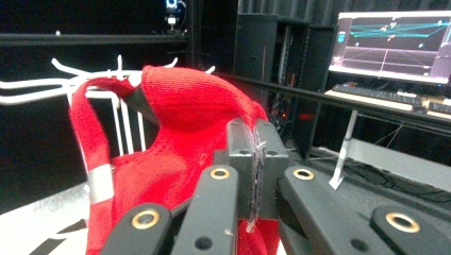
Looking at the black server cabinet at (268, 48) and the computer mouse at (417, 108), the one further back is the black server cabinet.
